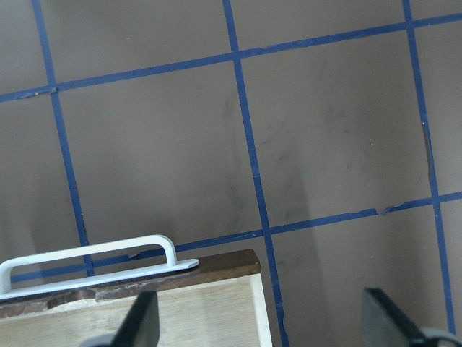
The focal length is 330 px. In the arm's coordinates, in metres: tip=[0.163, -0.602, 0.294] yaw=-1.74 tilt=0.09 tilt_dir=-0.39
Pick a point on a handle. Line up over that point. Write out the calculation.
Handle: at (172, 265)
Spot straight below the gripper: (237, 215)
Offset right in the image ≈ -0.065 m
Offset up in the image ≈ -0.026 m
Image right, in the arm's axes = (cos(yaw), sin(yaw)) = (cos(-1.74), sin(-1.74)) = (-0.168, -0.986)
Image up, in the arm's axes = (-sin(yaw), cos(yaw)) = (0.986, -0.168)
Move = offset right × image right + offset up × image up = -0.065 × (-0.168, -0.986) + (-0.026) × (0.986, -0.168) = (-0.015, 0.068) m
Goal = tip + move = (0.163, -0.602) + (-0.015, 0.068) = (0.148, -0.534) m
Distance to move = √((-0.015)² + 0.068²) = 0.070 m
Lined up before moving (within 0.02 m)? 0.070 ≥ 0.02, so no
